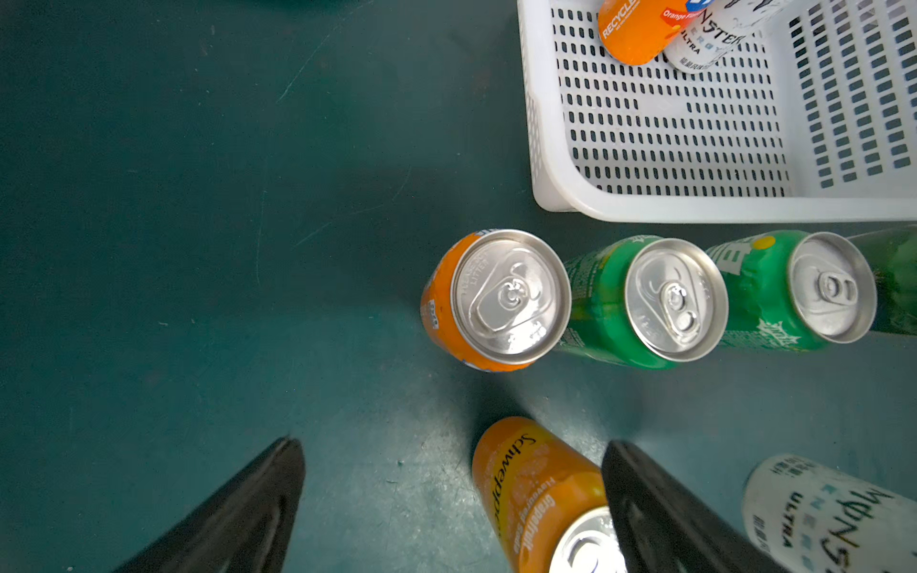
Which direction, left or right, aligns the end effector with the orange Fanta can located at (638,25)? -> right
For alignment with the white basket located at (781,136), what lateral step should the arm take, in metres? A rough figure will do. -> 0.32 m right
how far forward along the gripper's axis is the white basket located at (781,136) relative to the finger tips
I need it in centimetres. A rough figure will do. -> 27 cm
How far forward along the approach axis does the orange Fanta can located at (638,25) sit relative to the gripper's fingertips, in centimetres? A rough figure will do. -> 25 cm
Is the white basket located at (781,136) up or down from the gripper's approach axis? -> up
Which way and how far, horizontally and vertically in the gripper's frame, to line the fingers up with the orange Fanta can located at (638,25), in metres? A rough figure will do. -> 0.15 m right / 0.14 m up
